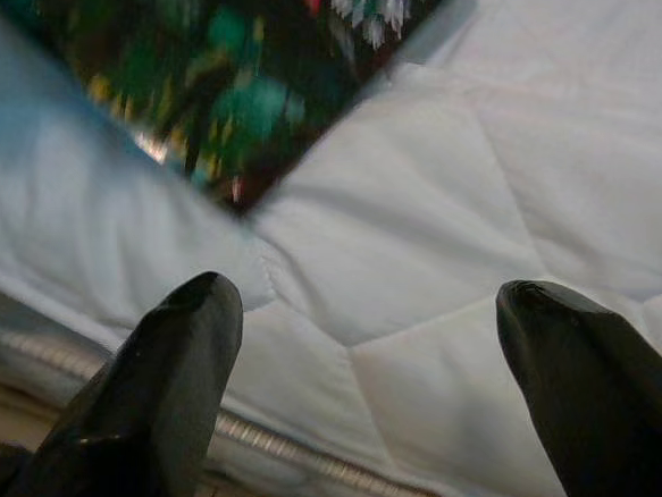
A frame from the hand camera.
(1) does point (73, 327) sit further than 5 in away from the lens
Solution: Yes.
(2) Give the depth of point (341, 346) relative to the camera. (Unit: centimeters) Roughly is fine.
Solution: Approximately 17 cm.
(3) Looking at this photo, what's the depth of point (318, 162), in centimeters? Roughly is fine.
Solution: Approximately 19 cm.
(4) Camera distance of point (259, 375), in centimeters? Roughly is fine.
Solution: Approximately 18 cm.
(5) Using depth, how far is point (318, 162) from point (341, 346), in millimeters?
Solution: Approximately 74 mm.
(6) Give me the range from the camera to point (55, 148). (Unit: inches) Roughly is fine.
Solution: Approximately 8 in.
